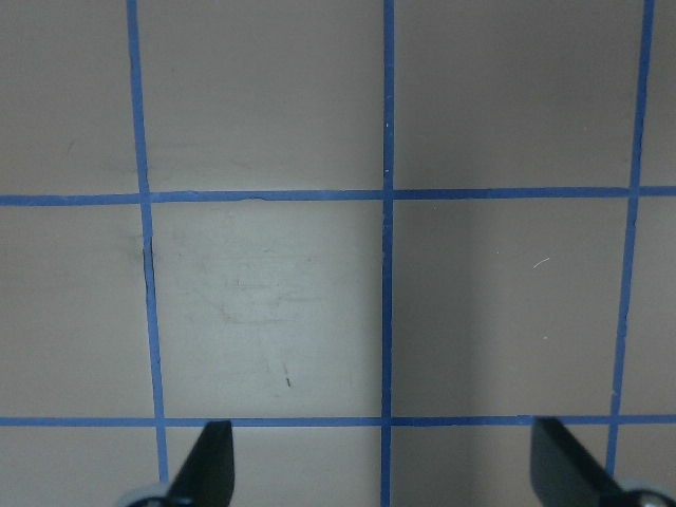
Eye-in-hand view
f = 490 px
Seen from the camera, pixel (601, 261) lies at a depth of 0.49 m.
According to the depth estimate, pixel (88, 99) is 0.47 m from the camera.
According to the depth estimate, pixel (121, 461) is 0.53 m from the camera.
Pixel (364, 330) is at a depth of 0.50 m.
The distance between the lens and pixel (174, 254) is 0.49 m.
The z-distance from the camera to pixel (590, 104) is 0.47 m.
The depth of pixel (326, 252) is 0.49 m.
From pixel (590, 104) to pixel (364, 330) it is 0.31 m.
